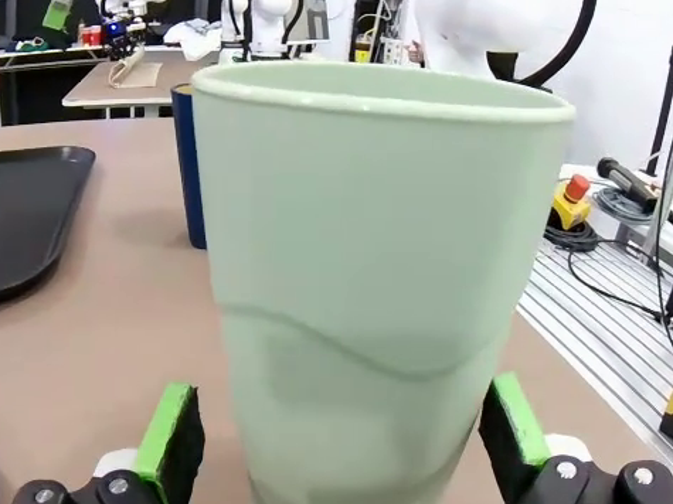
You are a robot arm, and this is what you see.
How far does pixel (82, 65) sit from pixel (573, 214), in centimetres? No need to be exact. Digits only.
397
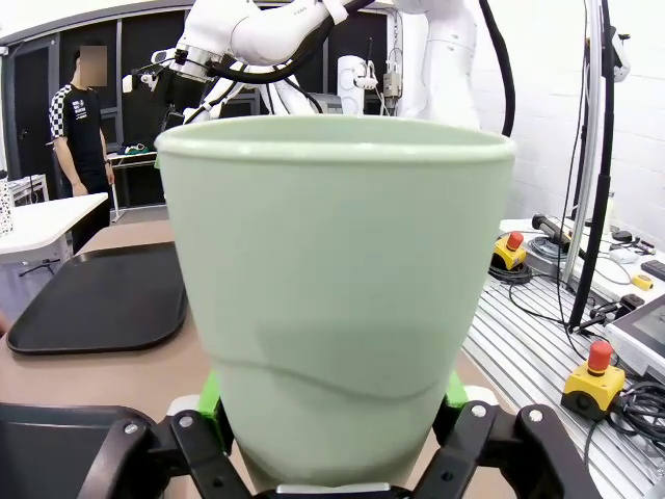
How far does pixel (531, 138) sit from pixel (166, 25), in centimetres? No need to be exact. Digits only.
423
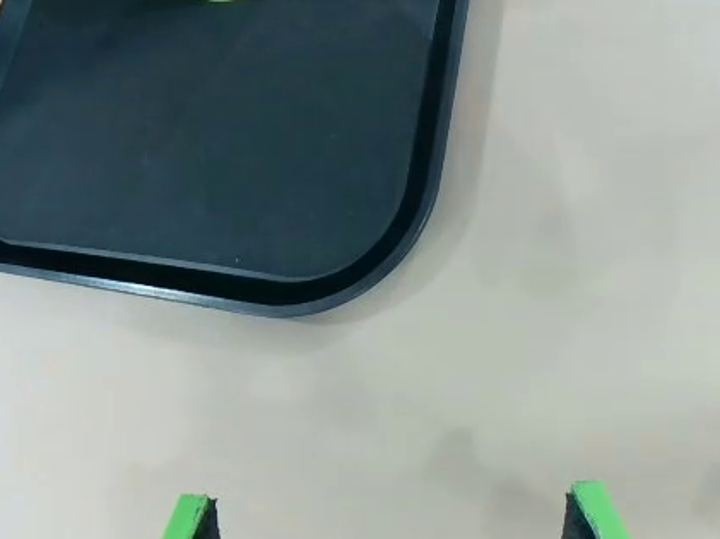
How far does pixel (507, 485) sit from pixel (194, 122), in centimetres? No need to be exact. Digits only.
20
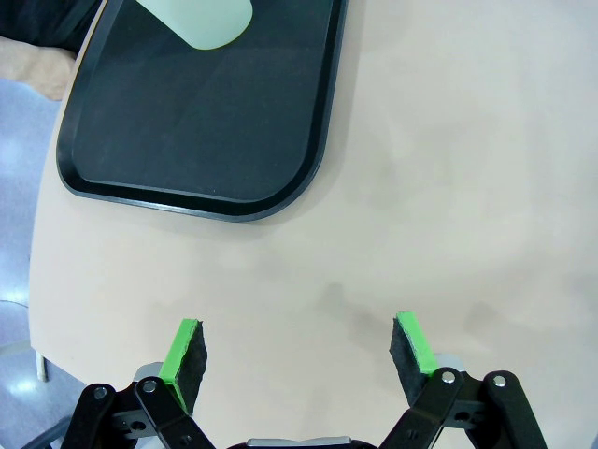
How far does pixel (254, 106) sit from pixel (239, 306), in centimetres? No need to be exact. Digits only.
15
